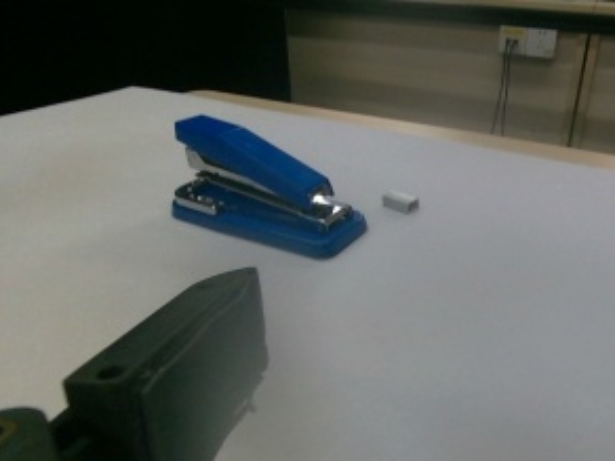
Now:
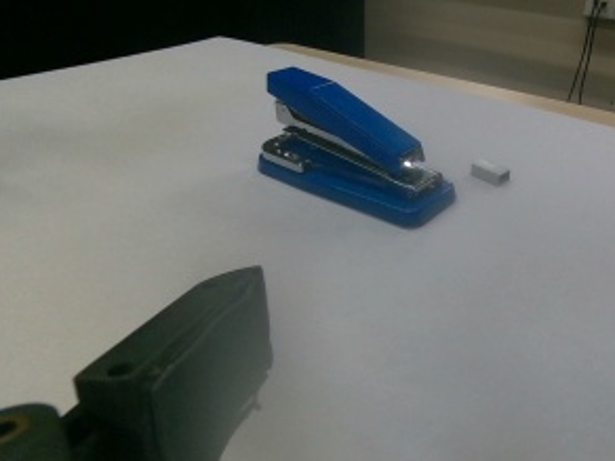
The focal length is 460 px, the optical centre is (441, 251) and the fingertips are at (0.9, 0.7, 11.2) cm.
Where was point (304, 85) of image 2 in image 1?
[213, 131]
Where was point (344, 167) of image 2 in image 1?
[257, 207]
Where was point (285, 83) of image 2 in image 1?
[194, 131]
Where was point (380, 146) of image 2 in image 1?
[288, 184]
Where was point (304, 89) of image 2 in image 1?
[213, 135]
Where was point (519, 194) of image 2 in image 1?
[430, 220]
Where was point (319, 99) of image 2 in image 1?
[228, 144]
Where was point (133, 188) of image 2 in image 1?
[37, 242]
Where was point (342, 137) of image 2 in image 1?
[253, 179]
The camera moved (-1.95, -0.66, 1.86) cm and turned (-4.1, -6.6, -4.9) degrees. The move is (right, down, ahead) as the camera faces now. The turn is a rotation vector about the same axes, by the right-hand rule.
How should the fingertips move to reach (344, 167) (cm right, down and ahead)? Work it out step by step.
Match in image 1: (257, 207)
Lens distortion: small
Without the rotation = (257, 207) rotated by (4.1, 6.6, 4.9) degrees = (320, 163)
Parallax in x = 320 - 344 = -24 px
Pixels from centre = 320 - 441 = -121 px
Depth = (focal length × move right - pixels from centre × move ahead) / parallax = (460 × (-1.95) - (-121) × 1.86) / (-24) = (-897 - (-225.06)) / (-24) = -671.94 / (-24) = 28.0 cm
Right of the camera = (x - centre x) × depth / focal length = (344 - 441) × 28.0 / 460 = -5.9 cm
Down from the camera = (y - centre y) × depth / focal length = (167 - 251) × 28.0 / 460 = -5.1 cm
From the fingertips = (right, down, depth) - fingertips = (-5.9, -5.1, 28.0) - (0.9, 0.7, 11.2) = (-6.8, -5.8, 16.8) cm
Between the fingers? no
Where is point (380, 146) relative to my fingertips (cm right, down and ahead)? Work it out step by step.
Match in image 1: (288, 184)
Lens distortion: small
Without the rotation = (288, 184) rotated by (4.1, 6.6, 4.9) degrees = (351, 142)
Parallax in x = 351 - 380 = -29 px
Pixels from centre = 351 - 441 = -90 px
Depth = (focal length × move right - pixels from centre × move ahead) / parallax = (460 × (-1.95) - (-90) × 1.86) / (-29) = (-897 - (-167.4)) / (-29) = -729.6 / (-29) = 25.2 cm
Right of the camera = (x - centre x) × depth / focal length = (380 - 441) × 25.2 / 460 = -3.3 cm
Down from the camera = (y - centre y) × depth / focal length = (146 - 251) × 25.2 / 460 = -5.8 cm
From the fingertips = (right, down, depth) - fingertips = (-3.3, -5.8, 25.2) - (0.9, 0.7, 11.2) = (-4.2, -6.5, 14.0) cm
Between the fingers? no
